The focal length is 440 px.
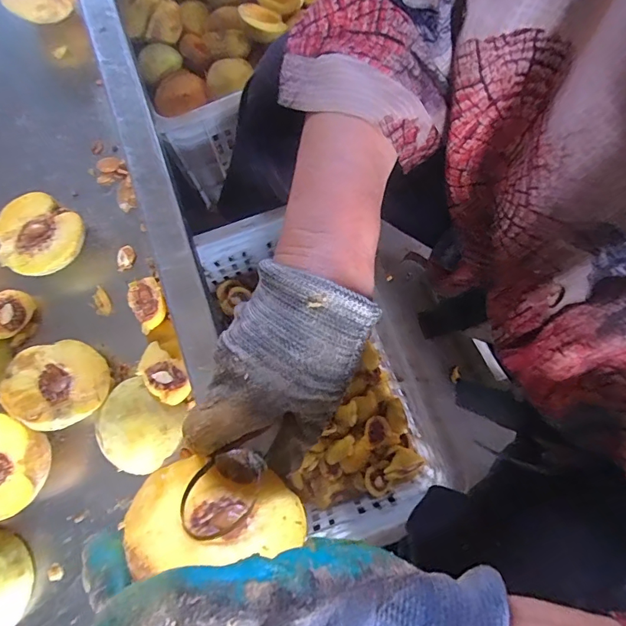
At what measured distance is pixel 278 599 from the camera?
0.149 m

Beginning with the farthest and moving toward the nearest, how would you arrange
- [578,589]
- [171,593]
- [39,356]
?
[39,356] → [578,589] → [171,593]

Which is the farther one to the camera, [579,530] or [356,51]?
[579,530]

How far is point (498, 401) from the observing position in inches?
17.43

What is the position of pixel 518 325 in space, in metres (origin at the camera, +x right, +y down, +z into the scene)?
(0.121, 0.006, 0.266)

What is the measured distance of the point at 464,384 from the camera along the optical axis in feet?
1.526

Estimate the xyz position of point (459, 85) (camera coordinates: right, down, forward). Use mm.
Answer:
(82, -128, 239)

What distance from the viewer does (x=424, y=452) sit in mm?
520

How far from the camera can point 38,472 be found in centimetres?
28.8

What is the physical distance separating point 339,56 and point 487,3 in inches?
3.07

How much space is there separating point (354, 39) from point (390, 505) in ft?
1.461

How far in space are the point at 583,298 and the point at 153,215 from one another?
0.869ft

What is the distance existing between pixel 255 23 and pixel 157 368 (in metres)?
0.440

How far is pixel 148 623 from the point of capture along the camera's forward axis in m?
0.131

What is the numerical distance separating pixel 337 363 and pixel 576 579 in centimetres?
20.1

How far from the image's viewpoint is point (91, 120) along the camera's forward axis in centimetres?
35.9

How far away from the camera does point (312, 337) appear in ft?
0.680

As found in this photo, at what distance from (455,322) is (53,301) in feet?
1.322

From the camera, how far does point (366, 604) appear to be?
159mm

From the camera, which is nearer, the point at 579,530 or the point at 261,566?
the point at 261,566

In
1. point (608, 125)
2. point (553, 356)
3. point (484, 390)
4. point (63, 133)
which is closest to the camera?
point (608, 125)

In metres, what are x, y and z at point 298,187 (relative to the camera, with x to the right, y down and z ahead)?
(-0.008, -0.072, 0.243)

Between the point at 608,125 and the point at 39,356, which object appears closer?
the point at 608,125
